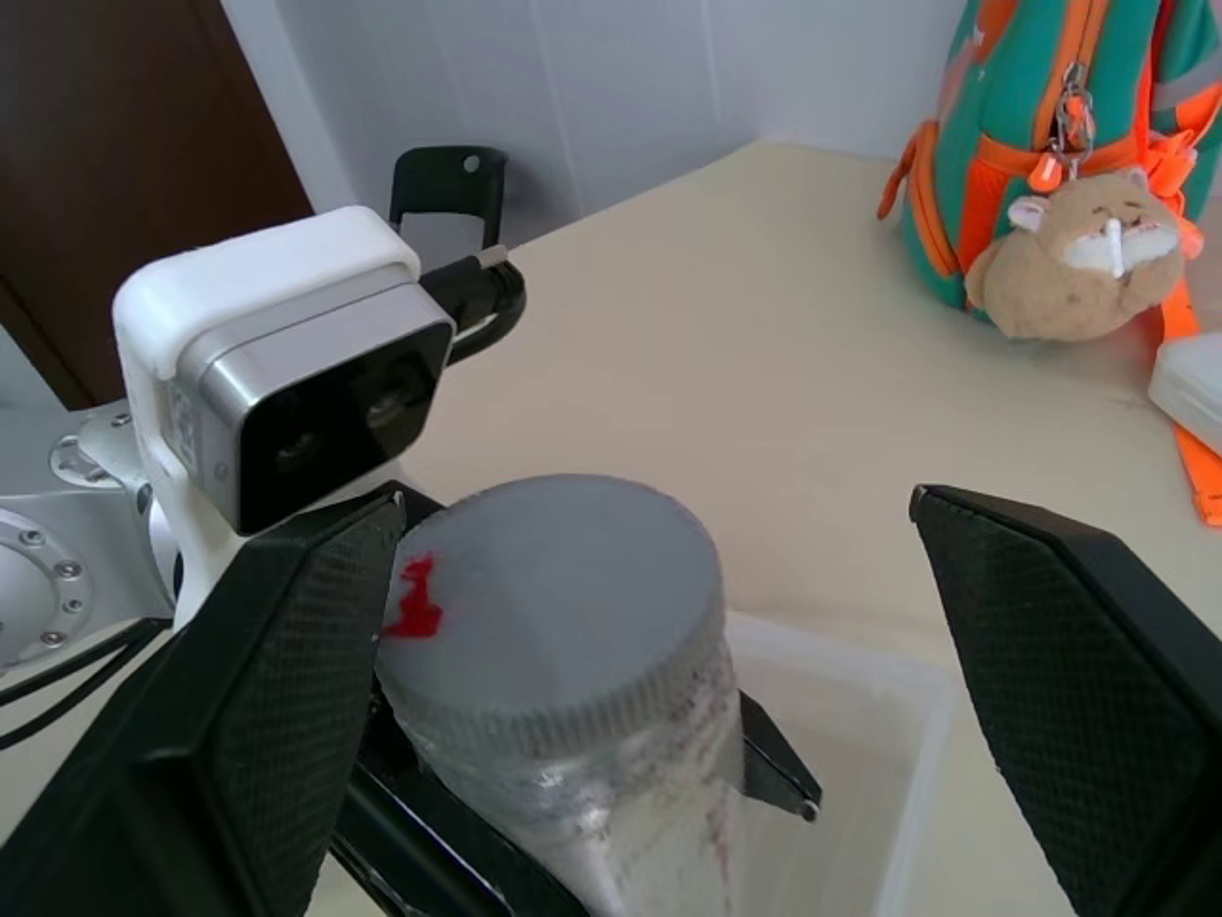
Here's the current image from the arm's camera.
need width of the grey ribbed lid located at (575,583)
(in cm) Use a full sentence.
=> The width across the grey ribbed lid located at (575,583) works out to 4.1 cm.
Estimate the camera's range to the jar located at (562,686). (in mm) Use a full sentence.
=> In camera coordinates, the jar located at (562,686) has a depth of 94 mm.
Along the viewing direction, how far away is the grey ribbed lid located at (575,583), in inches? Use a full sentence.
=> The z-distance from the camera to the grey ribbed lid located at (575,583) is 4.3 in.
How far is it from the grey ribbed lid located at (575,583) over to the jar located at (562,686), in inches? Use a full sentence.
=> The grey ribbed lid located at (575,583) and the jar located at (562,686) sit about 0.7 in from each other.
